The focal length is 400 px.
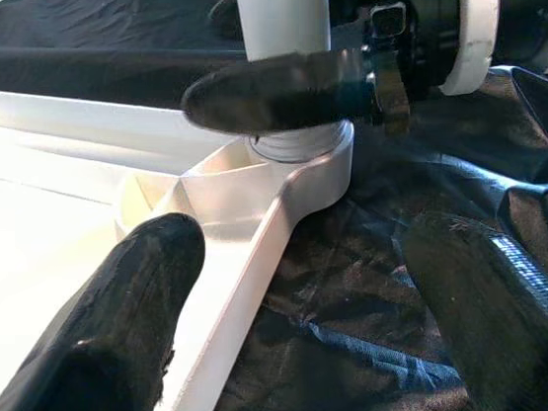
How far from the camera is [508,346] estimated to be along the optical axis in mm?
65

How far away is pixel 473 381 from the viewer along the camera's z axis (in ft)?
0.25

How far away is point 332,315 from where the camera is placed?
16.9 cm

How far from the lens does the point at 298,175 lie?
190 mm

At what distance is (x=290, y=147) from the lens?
187 mm

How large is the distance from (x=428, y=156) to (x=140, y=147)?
0.567ft

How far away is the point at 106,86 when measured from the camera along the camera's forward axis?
0.32 metres

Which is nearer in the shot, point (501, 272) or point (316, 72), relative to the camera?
point (501, 272)

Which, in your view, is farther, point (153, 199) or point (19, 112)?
point (19, 112)

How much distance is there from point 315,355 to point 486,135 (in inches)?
6.37

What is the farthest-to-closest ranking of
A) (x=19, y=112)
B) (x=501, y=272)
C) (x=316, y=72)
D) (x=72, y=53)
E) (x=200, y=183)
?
1. (x=72, y=53)
2. (x=19, y=112)
3. (x=200, y=183)
4. (x=316, y=72)
5. (x=501, y=272)

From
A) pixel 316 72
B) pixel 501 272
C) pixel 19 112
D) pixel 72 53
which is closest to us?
pixel 501 272

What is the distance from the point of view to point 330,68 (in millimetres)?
138

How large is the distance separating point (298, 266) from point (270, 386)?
5.4 centimetres

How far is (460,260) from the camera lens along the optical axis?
0.08m

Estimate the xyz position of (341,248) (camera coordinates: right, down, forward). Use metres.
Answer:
(0.032, 0.020, 0.191)

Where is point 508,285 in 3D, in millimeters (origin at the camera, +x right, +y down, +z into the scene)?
(38, 13, 65)

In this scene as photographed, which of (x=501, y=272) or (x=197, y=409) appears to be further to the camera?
(x=197, y=409)

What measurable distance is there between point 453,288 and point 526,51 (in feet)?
0.36

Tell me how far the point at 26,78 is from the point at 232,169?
26.2 centimetres

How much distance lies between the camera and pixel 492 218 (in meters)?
0.19

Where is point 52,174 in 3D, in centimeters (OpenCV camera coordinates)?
(-12.8, -1.8, 22.9)

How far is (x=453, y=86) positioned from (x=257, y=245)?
3.86 inches
